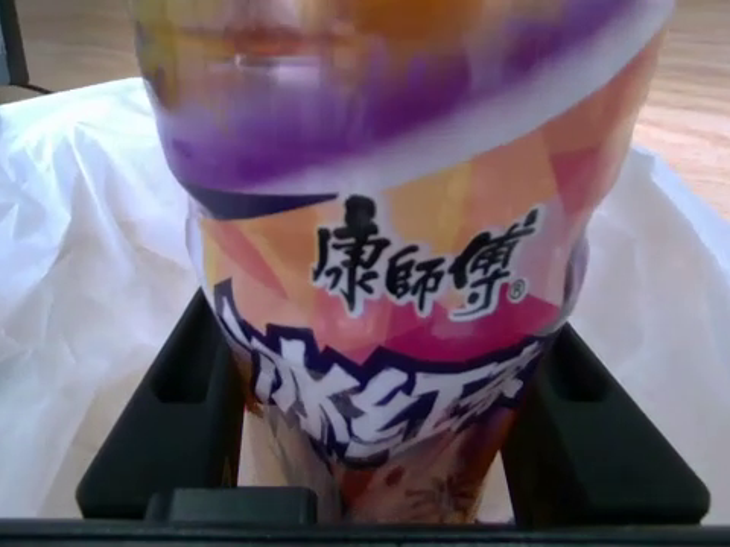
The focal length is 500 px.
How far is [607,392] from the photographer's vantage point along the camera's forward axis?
8.4 centimetres

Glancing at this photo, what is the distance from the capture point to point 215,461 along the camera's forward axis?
0.071m

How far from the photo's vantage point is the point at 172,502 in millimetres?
60

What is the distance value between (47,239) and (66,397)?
0.056 metres

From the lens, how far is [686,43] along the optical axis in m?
0.272

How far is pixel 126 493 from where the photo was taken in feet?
0.207

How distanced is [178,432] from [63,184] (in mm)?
86

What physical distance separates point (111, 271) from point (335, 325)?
0.109 m

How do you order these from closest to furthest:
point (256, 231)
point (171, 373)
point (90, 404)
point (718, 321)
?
point (256, 231), point (171, 373), point (718, 321), point (90, 404)

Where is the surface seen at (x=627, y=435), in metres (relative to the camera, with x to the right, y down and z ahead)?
(0.039, 0.024, 0.077)

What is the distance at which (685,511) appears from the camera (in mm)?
67

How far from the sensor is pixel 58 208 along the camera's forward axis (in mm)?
125

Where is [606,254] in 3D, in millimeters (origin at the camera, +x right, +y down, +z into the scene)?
(58, -5, 126)

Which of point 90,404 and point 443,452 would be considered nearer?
point 443,452

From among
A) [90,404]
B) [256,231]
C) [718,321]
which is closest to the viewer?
[256,231]

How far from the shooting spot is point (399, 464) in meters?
0.078

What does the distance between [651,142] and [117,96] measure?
11.53 inches

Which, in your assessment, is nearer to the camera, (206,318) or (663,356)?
(206,318)

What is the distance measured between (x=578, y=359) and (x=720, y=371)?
0.203 feet

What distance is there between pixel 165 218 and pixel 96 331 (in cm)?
4.7

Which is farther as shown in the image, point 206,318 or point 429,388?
point 206,318

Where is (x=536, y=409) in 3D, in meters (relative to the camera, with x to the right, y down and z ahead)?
(0.028, 0.022, 0.084)

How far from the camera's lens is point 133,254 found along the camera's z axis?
14.4 cm
